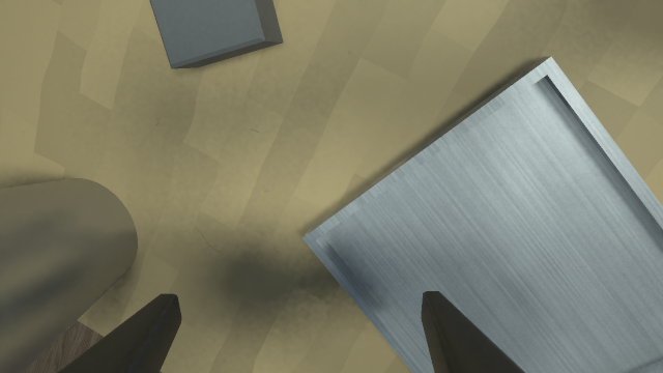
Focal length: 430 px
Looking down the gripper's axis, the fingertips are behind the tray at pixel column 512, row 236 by 0.05m.
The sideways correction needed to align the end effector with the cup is 0.09m to the left.
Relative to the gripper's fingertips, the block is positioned 0.03m to the left, 0.06m up and 0.07m forward.
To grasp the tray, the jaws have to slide right.
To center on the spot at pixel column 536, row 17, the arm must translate right.
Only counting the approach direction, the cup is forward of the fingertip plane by 0.04m.
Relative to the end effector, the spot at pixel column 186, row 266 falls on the left.
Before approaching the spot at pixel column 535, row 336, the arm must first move 0.09m to the right and 0.05m down.
